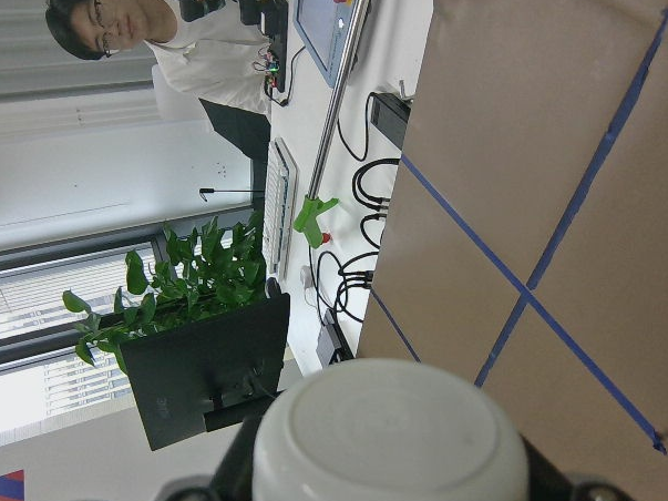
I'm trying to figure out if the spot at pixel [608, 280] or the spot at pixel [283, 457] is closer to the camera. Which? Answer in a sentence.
In this photo, of the spot at pixel [608, 280] and the spot at pixel [283, 457], the one closer to the camera is the spot at pixel [283, 457].
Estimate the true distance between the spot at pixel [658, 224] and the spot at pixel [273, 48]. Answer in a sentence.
Taking depth into account, the spot at pixel [658, 224] and the spot at pixel [273, 48] are 96.5 cm apart.
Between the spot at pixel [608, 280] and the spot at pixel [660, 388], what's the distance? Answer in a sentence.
Taking depth into account, the spot at pixel [608, 280] and the spot at pixel [660, 388] are 8.4 cm apart.
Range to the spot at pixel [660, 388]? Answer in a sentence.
Relative to the camera, the spot at pixel [660, 388] sits at a depth of 37.0 cm.
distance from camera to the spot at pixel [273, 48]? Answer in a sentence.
The picture puts the spot at pixel [273, 48] at a depth of 113.6 cm.
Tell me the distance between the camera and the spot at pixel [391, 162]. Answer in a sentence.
The distance from the camera to the spot at pixel [391, 162] is 70.1 cm.
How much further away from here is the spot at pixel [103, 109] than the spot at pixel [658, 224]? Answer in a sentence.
The additional distance from the camera to the spot at pixel [103, 109], beyond the spot at pixel [658, 224], is 293.2 cm.
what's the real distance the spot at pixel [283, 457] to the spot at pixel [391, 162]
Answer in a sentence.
The vector from the spot at pixel [283, 457] to the spot at pixel [391, 162] has a length of 62.3 cm.
